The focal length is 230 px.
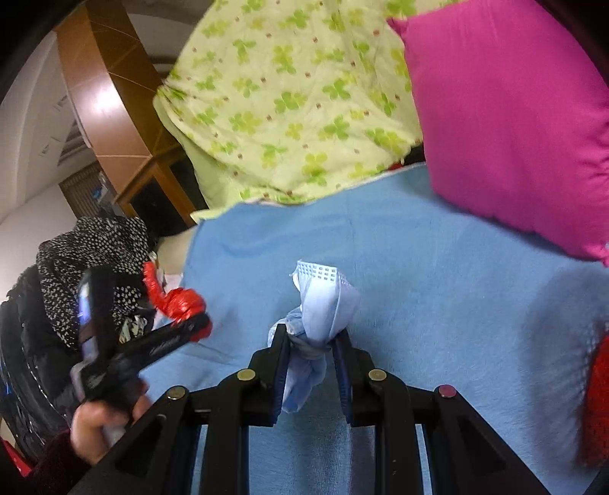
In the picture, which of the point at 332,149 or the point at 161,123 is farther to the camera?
the point at 161,123

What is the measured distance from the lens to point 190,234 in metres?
0.829

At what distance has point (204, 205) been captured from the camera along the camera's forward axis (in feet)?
3.436

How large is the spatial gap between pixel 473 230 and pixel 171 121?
3.962 feet

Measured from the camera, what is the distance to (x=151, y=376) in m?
0.379

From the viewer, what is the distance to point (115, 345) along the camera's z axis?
0.140 meters

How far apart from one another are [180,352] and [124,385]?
29.1 cm

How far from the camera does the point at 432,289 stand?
0.856ft

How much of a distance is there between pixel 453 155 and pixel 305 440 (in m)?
0.412

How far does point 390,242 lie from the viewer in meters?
0.364

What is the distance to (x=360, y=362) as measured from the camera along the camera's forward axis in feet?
0.285

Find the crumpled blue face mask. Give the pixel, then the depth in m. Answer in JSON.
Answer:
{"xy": [324, 305], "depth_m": 0.108}

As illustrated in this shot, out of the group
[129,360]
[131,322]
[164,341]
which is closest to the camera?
[129,360]

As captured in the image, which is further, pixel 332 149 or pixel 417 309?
pixel 332 149

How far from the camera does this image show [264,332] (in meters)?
0.336

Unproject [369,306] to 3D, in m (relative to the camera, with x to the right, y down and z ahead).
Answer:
(0.077, 0.048, 0.287)

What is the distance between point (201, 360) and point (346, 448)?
290 mm

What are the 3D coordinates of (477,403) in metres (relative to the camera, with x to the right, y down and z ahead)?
(0.150, 0.121, 0.141)
